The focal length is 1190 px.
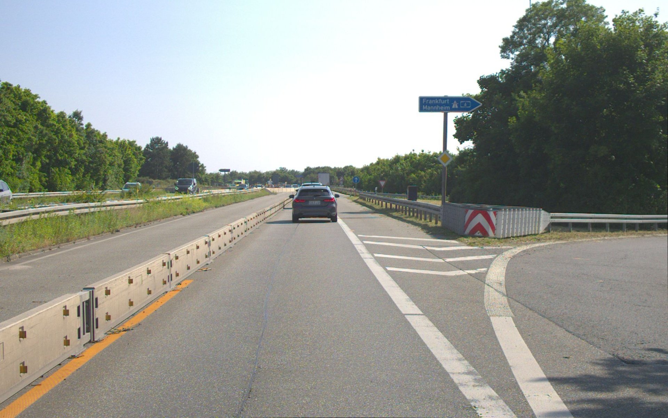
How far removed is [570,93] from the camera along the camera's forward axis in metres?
58.0

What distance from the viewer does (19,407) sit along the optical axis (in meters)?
8.32

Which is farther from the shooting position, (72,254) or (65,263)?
(72,254)

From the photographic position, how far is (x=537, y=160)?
63.8 meters

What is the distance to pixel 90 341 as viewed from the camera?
36.1 feet

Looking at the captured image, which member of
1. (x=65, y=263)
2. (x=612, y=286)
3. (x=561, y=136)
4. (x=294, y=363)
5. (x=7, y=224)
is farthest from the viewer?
(x=561, y=136)

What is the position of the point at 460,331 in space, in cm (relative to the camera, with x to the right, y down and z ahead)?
(137, 134, 1269)

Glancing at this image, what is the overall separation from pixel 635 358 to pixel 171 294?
296 inches

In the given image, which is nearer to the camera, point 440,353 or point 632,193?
point 440,353

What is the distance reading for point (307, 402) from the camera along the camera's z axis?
333 inches

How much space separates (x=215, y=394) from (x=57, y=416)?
4.38ft

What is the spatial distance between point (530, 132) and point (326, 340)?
50809 mm

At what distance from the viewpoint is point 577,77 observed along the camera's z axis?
57.5 metres

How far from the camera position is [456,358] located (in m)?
10.7

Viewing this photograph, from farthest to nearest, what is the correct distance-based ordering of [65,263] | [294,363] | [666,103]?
[666,103]
[65,263]
[294,363]

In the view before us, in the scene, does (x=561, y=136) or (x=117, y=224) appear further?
(x=561, y=136)

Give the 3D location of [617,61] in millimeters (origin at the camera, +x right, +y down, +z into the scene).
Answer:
(13651, -6811, 57079)

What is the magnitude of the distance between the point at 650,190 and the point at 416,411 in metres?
52.2

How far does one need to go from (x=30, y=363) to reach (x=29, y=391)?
8.0 inches

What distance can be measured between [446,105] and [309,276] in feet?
125

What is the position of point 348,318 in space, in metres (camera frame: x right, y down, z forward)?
(0.20, 1.31, 13.83)

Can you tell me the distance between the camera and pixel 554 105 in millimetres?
58815

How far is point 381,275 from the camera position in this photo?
19988 mm
